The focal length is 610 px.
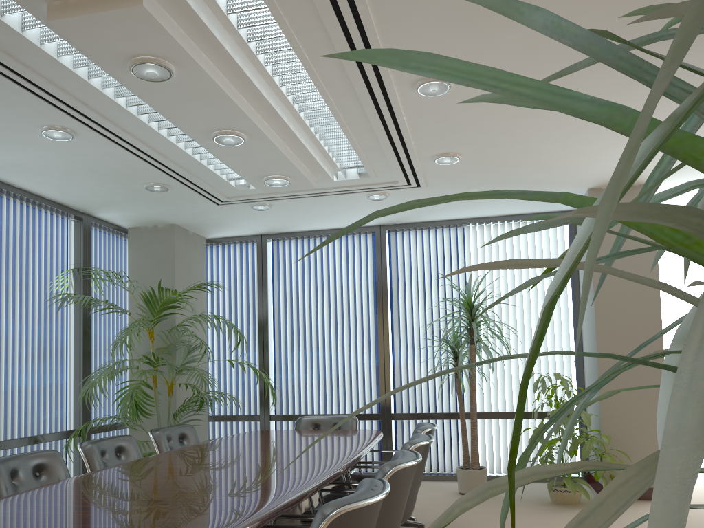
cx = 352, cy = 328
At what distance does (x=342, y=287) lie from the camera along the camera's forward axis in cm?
754

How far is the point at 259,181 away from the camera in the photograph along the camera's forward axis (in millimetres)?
4915

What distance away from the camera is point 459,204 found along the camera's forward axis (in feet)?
21.3

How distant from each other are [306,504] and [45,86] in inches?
133

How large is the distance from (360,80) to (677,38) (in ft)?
12.2

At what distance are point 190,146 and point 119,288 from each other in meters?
3.04

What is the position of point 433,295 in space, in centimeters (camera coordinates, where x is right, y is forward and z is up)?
(98, 726, 40)

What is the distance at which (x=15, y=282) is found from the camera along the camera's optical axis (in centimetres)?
554

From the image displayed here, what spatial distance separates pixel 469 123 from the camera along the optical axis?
4.32 m

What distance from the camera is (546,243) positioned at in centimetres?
700

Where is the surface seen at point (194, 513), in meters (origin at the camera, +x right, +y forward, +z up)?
(-0.64, 2.46, -0.75)

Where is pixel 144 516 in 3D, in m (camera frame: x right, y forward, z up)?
(-0.83, 2.42, -0.75)

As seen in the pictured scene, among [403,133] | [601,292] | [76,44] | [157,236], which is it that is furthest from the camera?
[157,236]

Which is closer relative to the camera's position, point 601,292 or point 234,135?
point 234,135

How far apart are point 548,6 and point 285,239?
5.09 meters

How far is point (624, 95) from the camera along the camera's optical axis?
394 cm

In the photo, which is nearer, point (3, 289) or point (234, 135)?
point (234, 135)

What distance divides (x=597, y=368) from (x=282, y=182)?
3.50 metres

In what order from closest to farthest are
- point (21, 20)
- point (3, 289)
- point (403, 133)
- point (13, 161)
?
point (21, 20), point (403, 133), point (13, 161), point (3, 289)

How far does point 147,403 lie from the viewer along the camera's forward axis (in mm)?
6430

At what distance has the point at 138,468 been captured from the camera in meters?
3.67

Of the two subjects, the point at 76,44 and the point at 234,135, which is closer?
the point at 76,44

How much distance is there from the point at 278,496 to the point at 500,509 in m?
3.41
